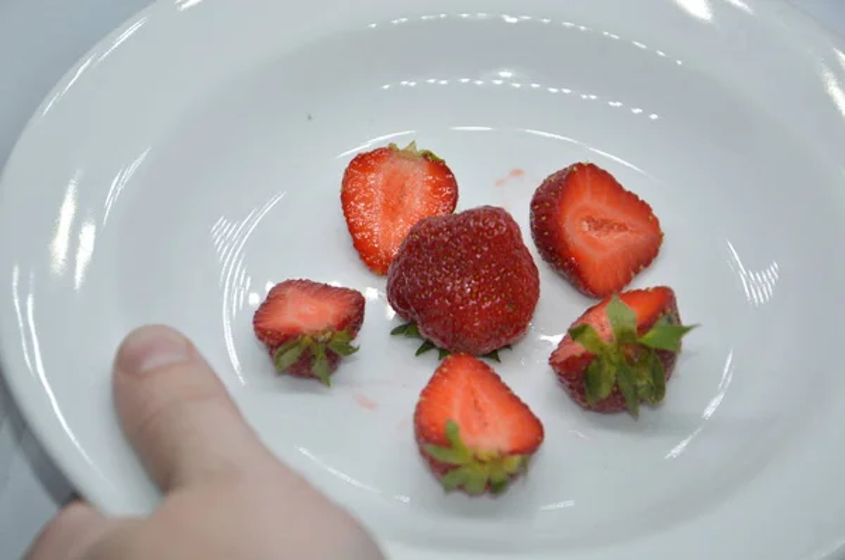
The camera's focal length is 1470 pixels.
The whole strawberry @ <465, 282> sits 0.348m from the camera.
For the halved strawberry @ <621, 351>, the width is 0.032m.
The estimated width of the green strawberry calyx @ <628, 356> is 0.027m.
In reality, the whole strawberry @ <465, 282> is 0.035m wide.
